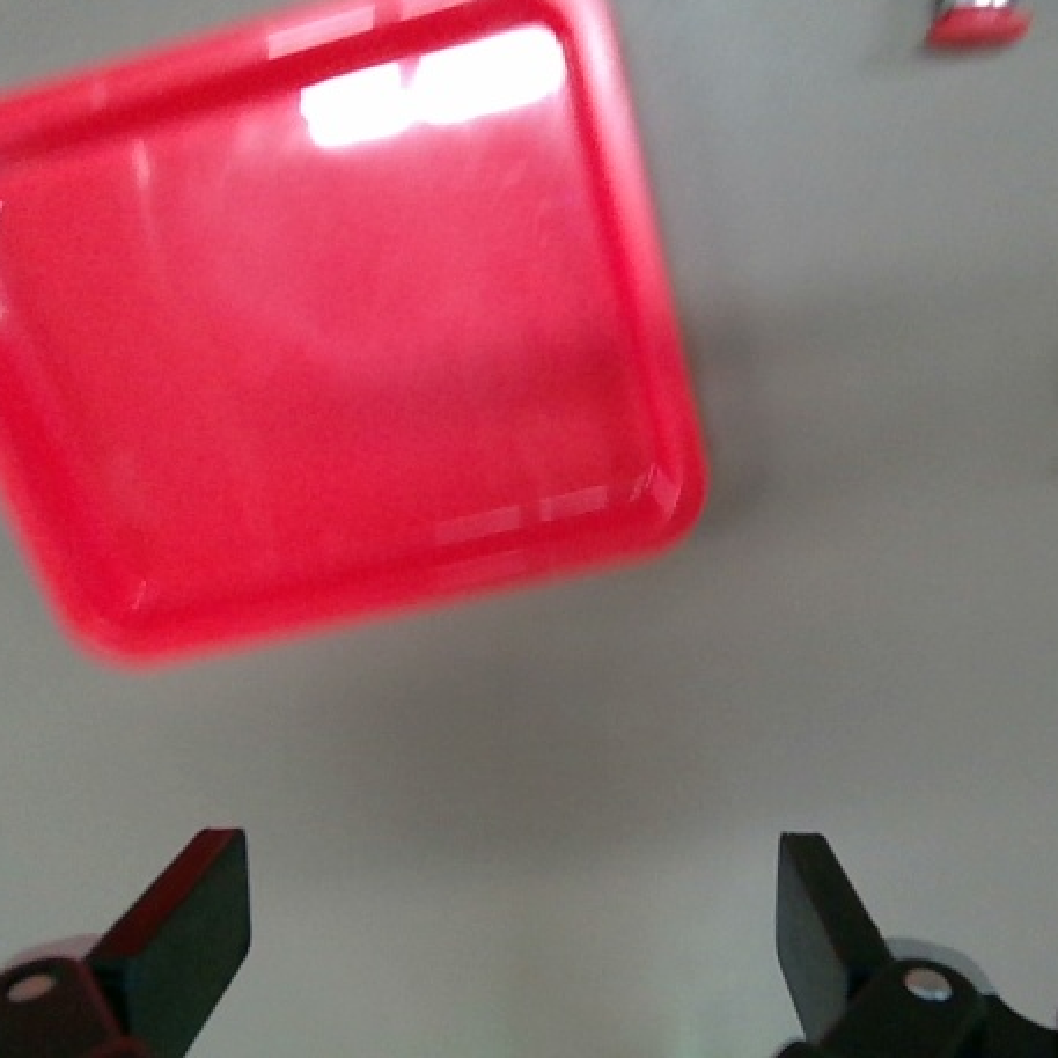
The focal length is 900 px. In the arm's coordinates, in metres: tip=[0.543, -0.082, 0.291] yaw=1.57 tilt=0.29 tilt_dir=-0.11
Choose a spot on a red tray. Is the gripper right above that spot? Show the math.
Red tray: at (283, 304)
Spot straight below the gripper: (567, 414)
Offset right in the image ≈ -0.133 m
Offset up in the image ≈ 0.056 m
Image right, in the arm's axes = (cos(yaw), sin(yaw)) = (cos(1.57), sin(1.57)) = (0.001, 1.000)
Image up, in the arm's axes = (-sin(yaw), cos(yaw)) = (-1.000, 0.001)
Move = offset right × image right + offset up × image up = -0.133 × (0.001, 1.000) + 0.056 × (-1.000, 0.001) = (-0.056, -0.133) m
Goal = tip + move = (0.543, -0.082) + (-0.056, -0.133) = (0.487, -0.215) m
Length of the move = √((-0.056)² + (-0.133)²) = 0.144 m
Lined up (within 0.02 m)? 0.144 ≥ 0.02, so no
